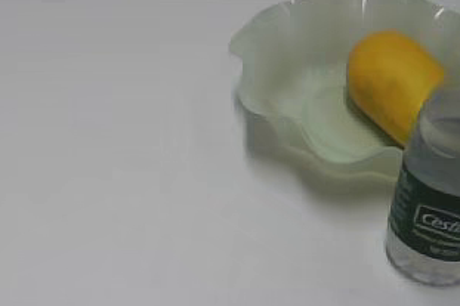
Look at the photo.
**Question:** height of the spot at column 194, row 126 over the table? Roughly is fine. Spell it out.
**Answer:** Zero centimetres.

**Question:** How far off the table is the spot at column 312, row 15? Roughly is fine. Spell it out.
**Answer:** Four centimetres.

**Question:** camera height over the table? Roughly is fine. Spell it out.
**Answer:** Thirty-five centimetres.

